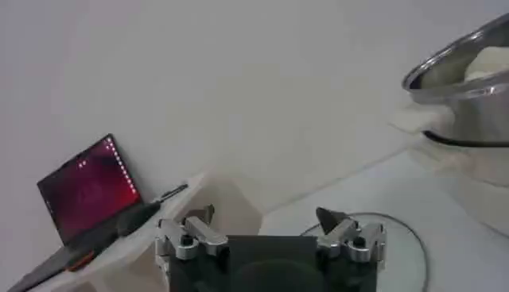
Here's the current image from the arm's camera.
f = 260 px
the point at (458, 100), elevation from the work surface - 21.2 centimeters
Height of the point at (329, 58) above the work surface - 29.6 centimeters
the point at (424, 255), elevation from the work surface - 0.0 centimeters
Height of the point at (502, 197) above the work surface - 8.5 centimeters
